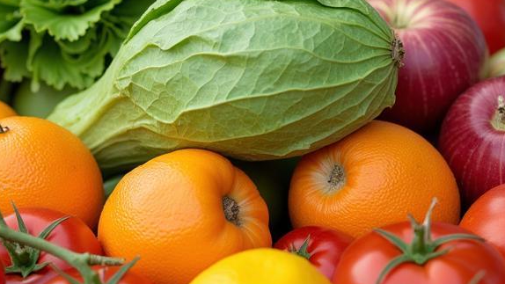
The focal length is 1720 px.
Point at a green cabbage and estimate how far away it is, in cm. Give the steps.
Location: (241, 71)
Opposite edges: (49, 118), (398, 40)
Size in pixels = sqrt((398 - 49)^2 + (118 - 40)^2) = 358 px
Actual size: about 18.1 cm
Depth = focal length * actual size / size in pixels = 1720 * 18.1 / 358 = 87.0 cm
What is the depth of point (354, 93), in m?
0.86
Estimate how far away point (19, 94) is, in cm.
103.5
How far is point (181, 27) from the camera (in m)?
0.88
